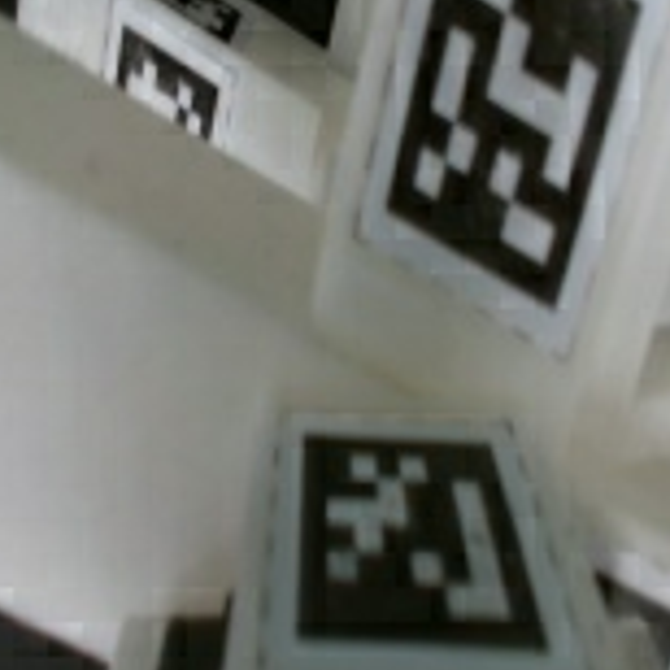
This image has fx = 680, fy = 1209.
<question>What's the spatial distance between the point at (176, 228) and the point at (50, 245)? (in m)</question>
<answer>0.014m</answer>
<question>How far does the point at (2, 415) lie from the point of view of this shot?
A) 0.082m B) 0.039m</question>
<answer>A</answer>
<question>From where the camera is, is the point at (132, 58) the more distant one compared to the point at (619, 158)?
A) Yes B) No</question>
<answer>A</answer>
<question>Give the depth of the point at (50, 245) relative to the camera.
A) 0.078m B) 0.046m C) 0.028m D) 0.016m</question>
<answer>A</answer>
<question>In this picture, how far from the camera is the point at (176, 228)?
A) 0.082m B) 0.127m C) 0.198m</question>
<answer>A</answer>
<question>Estimate the camera's range to the point at (154, 332).
A) 0.051m B) 0.080m C) 0.032m D) 0.128m</question>
<answer>B</answer>
